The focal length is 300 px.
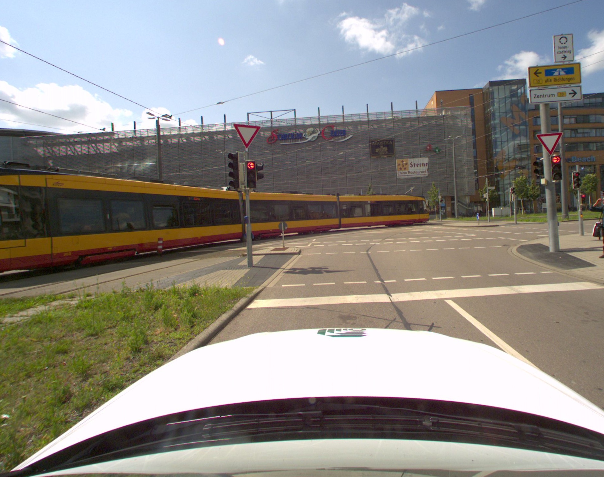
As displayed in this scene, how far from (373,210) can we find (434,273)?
2552 centimetres

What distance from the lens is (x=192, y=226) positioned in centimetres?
1635

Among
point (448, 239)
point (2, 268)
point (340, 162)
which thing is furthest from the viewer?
point (340, 162)

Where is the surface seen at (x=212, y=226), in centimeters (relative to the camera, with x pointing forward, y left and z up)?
(1753, 490, 70)

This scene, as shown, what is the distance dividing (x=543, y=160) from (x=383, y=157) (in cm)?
3731

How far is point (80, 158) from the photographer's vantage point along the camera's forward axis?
74.1 metres

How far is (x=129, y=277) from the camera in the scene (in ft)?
28.8

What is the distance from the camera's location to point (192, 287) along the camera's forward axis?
248 inches

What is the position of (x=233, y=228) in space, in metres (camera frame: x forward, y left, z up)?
(19.23, 4.14, 0.66)

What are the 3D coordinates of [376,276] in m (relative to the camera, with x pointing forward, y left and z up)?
(7.18, -1.84, -0.92)

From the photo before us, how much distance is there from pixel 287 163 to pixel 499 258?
236 ft

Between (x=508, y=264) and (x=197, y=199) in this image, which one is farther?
(x=197, y=199)

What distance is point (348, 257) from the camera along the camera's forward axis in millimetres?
10496

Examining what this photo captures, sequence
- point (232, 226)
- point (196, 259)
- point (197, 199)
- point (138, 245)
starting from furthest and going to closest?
1. point (232, 226)
2. point (197, 199)
3. point (138, 245)
4. point (196, 259)

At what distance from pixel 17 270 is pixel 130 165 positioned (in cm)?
7016

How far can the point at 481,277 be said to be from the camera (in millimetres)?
6506

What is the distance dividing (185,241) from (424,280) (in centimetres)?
1254

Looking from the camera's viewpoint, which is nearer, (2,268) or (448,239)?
(2,268)

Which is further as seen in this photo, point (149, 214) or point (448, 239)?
point (448, 239)

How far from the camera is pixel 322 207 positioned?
29.3 m

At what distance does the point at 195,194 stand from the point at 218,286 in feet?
37.6

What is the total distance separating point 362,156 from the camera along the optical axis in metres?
62.3

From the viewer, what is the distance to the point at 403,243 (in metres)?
14.1
